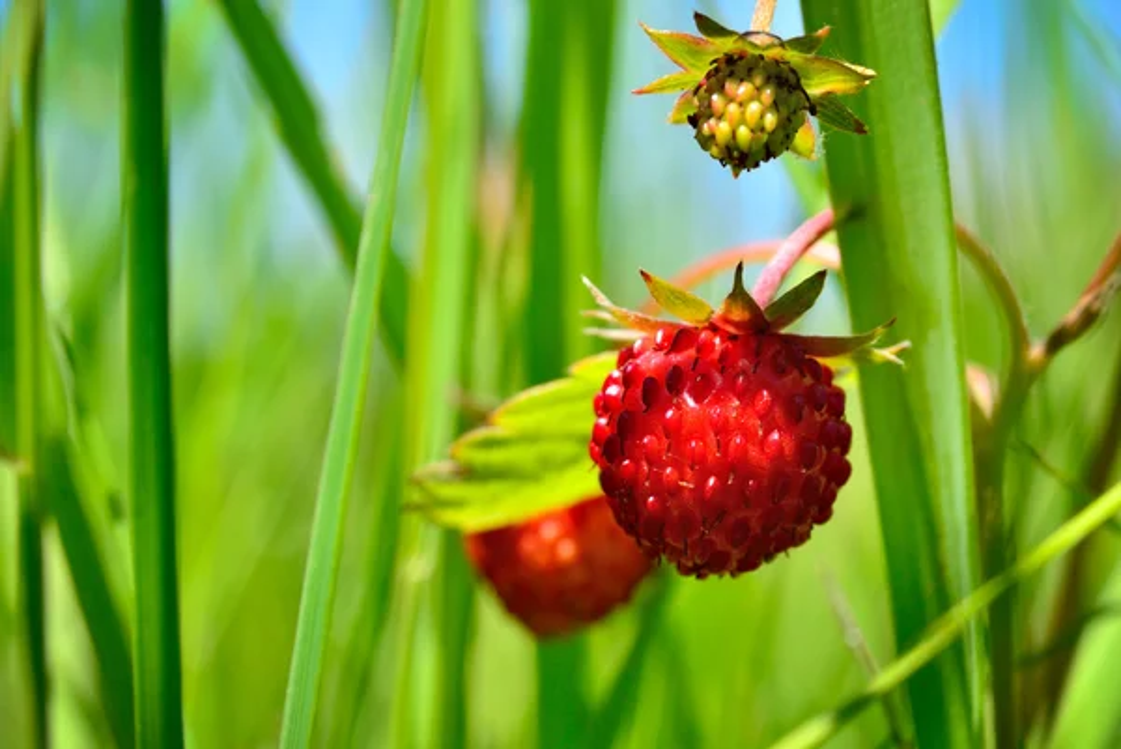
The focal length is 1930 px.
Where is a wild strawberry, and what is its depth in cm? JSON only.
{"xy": [723, 432], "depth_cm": 9.8}
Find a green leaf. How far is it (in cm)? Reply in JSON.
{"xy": [520, 456], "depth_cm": 11.5}
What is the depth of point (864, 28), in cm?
9.2
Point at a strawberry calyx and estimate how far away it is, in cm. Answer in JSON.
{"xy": [744, 316], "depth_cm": 10.0}
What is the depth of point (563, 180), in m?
0.143
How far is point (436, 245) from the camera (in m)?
0.133
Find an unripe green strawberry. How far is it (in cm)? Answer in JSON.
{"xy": [755, 92], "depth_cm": 9.1}
